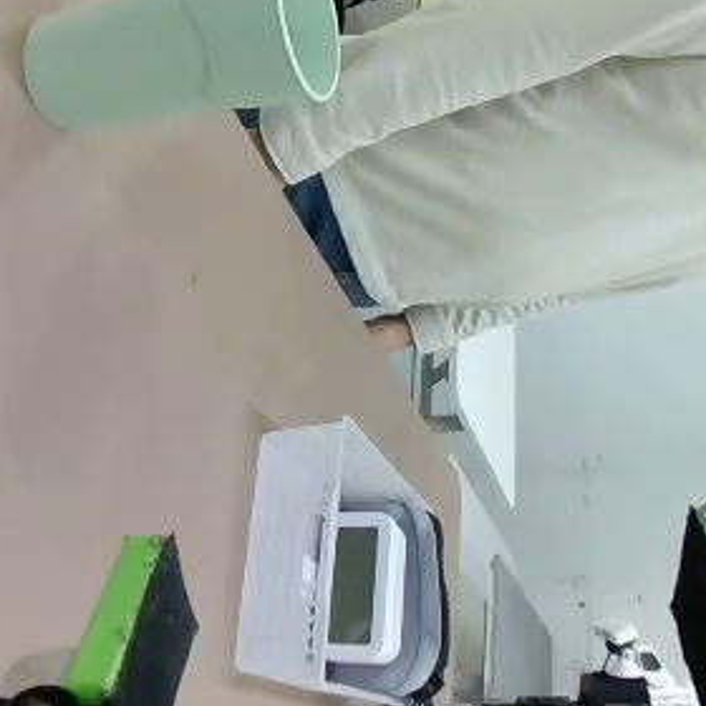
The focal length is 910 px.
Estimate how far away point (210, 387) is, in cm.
65.6
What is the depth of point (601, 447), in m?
3.773
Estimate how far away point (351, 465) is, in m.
0.785
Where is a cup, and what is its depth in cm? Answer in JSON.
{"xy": [190, 31], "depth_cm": 43.4}
